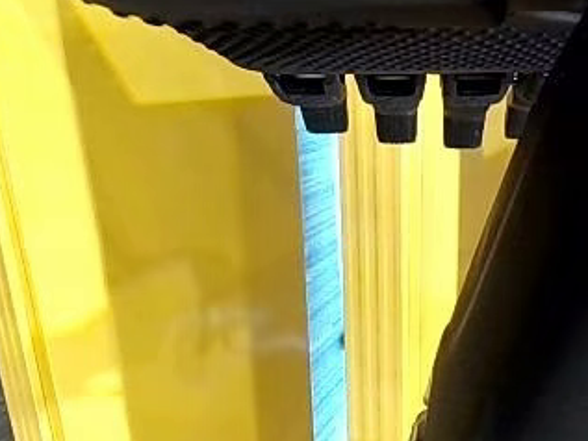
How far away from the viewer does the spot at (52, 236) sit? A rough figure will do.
59 cm

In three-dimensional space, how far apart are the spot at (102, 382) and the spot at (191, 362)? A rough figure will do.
12 cm

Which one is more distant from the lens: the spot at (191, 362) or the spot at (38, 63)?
the spot at (191, 362)

